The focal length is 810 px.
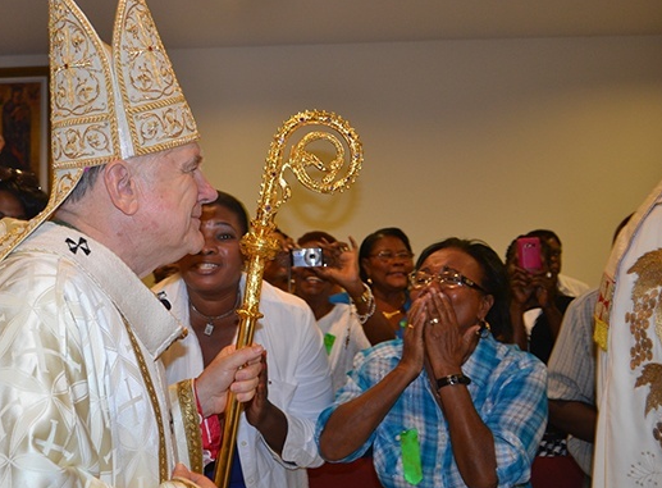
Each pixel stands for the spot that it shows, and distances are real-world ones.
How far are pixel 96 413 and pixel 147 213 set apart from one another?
451 millimetres

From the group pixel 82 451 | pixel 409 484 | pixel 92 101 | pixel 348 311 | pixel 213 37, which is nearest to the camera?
pixel 82 451

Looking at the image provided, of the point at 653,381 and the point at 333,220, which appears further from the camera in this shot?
the point at 333,220

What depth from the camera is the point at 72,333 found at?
1.43 meters

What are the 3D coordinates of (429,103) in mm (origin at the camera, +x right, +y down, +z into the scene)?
(865, -1238, 7180)

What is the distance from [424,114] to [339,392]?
4.72 meters

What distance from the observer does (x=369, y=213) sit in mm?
7157

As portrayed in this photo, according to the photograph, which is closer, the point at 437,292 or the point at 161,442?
the point at 161,442

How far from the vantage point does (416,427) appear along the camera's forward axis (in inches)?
106

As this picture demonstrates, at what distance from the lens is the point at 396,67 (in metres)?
7.14

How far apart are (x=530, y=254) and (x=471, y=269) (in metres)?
2.04

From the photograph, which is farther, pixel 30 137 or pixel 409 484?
pixel 30 137

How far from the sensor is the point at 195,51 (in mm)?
7122

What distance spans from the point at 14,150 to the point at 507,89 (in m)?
4.37

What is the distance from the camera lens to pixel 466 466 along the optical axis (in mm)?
2454

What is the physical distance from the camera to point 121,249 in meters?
1.70

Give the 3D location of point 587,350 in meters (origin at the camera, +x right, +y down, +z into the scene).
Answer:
(1.07, 0.44, 3.46)

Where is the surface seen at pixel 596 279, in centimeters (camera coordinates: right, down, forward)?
(231, 31, 721)

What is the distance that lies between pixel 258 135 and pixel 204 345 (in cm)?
426

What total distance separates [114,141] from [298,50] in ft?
18.6

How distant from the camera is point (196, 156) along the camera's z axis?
1.84m

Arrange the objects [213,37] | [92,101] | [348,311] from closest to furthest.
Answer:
[92,101], [348,311], [213,37]

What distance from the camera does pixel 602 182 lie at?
7160 millimetres
